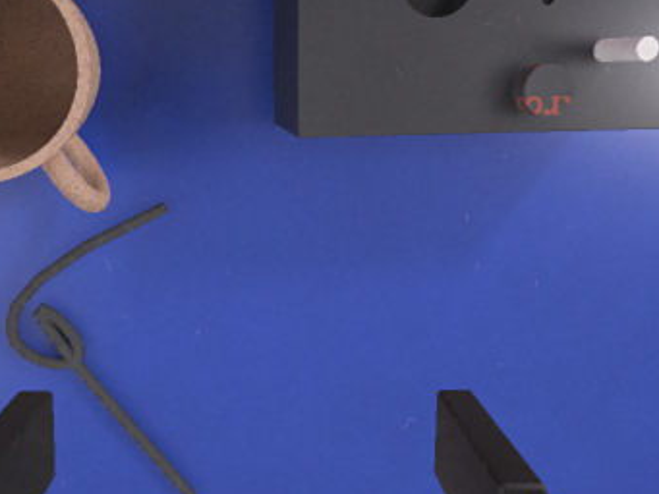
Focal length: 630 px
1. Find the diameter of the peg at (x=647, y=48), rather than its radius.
1 cm
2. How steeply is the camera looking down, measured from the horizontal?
69 deg
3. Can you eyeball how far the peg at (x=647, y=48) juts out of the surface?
3 cm
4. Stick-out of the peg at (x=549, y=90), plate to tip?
1 cm
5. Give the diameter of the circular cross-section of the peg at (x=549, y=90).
2 cm
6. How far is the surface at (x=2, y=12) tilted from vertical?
90 deg
